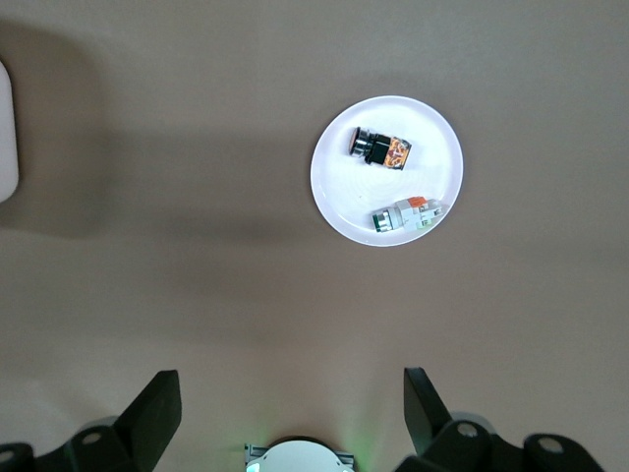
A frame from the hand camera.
Which way should you move, and how far in each direction, so you point directly at the plate at column 352, row 189?
a: left by 5.7 cm / up by 8.3 cm
b: left by 5.7 cm / down by 8.3 cm
c: right by 5.7 cm / down by 8.3 cm
d: right by 5.7 cm / up by 8.3 cm
Answer:
d
Give me the depth of the plate at column 352, row 189.
a: 23.3 cm
b: 46.1 cm
c: 32.8 cm
d: 64.9 cm
Answer:
b
